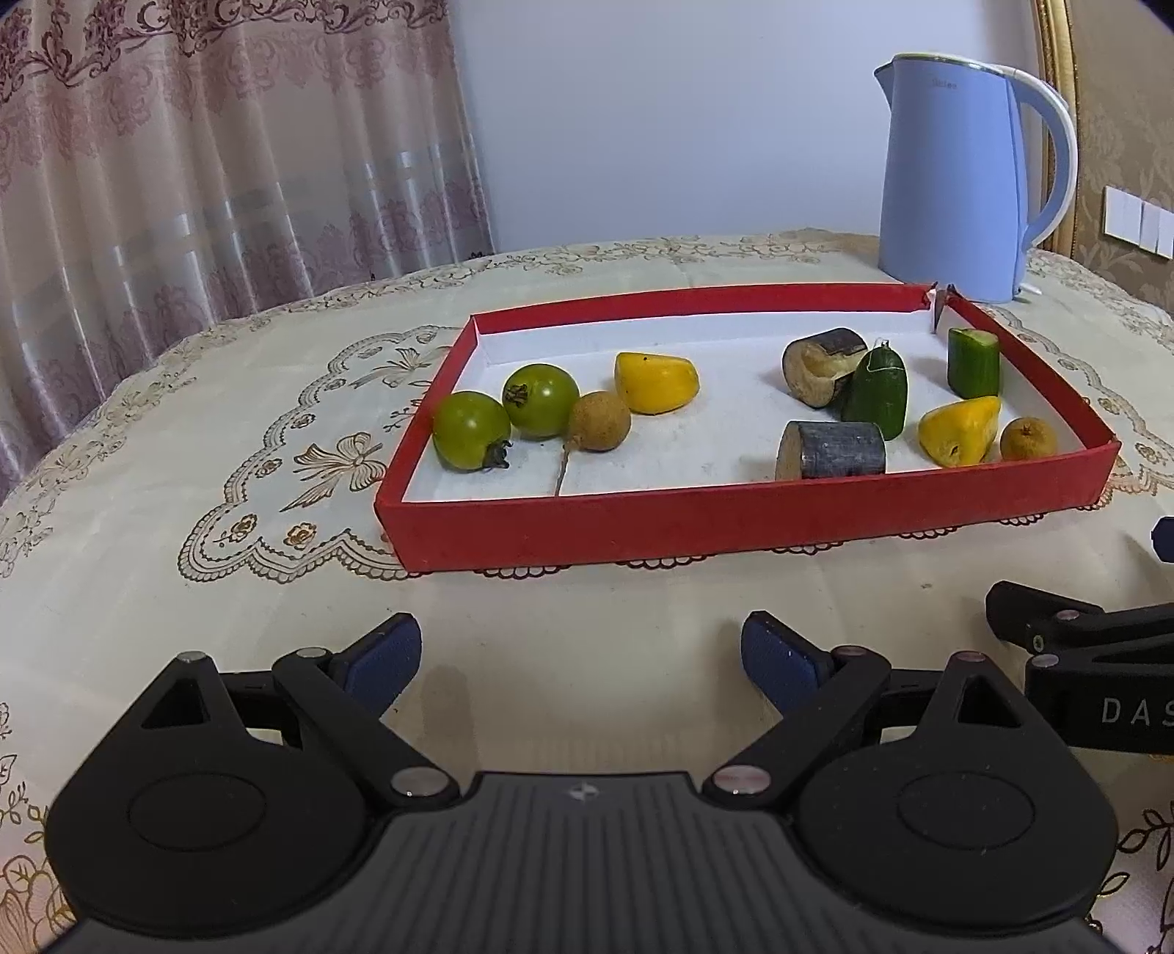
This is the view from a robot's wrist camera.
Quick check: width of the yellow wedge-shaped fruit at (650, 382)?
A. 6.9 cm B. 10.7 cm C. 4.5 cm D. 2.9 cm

D. 2.9 cm

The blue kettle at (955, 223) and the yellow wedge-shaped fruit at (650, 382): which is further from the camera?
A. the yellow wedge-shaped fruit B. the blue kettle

B. the blue kettle

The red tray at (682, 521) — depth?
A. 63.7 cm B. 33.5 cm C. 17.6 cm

C. 17.6 cm

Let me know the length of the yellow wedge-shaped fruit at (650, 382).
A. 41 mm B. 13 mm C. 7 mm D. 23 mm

A. 41 mm

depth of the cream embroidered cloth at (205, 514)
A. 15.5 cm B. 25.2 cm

B. 25.2 cm

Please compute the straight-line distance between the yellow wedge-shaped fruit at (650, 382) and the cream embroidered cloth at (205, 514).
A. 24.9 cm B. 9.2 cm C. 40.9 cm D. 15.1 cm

A. 24.9 cm

